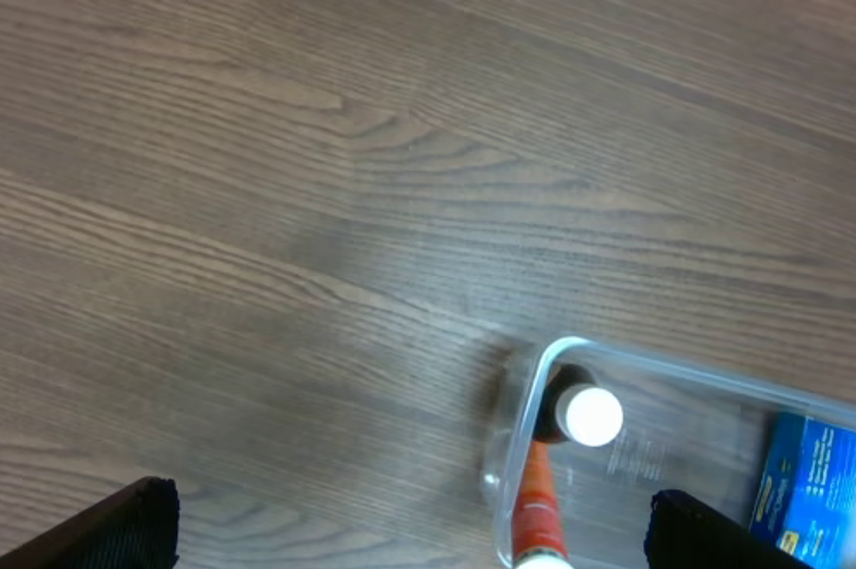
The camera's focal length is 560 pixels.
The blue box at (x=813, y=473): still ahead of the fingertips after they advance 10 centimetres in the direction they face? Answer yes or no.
yes
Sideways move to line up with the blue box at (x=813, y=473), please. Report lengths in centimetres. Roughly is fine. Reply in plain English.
Lining my fingers up with the blue box at (x=813, y=473) takes a sideways move of 27 centimetres right.
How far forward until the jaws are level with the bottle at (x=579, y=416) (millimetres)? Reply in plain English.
The bottle at (x=579, y=416) lies ahead of the gripper tips, along the gripper axis, by 160 millimetres.
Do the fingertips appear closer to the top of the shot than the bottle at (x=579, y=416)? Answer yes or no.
No.
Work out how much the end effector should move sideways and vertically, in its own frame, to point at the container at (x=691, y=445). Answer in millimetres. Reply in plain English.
The in-plane displacement from the gripper axis to the container at (x=691, y=445) amounts to 204 millimetres right and 195 millimetres down.
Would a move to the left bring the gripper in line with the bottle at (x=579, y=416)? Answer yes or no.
no
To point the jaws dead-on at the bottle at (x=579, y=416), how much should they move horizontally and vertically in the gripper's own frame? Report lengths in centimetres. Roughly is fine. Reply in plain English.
In the gripper's frame, pointing the fingers straight at the bottle at (x=579, y=416) calls for a shift of 8 centimetres right and 10 centimetres down.
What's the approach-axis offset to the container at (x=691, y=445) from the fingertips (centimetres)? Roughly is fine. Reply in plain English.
Along where the gripper points, the separation between its tips and the container at (x=691, y=445) is 25 centimetres.
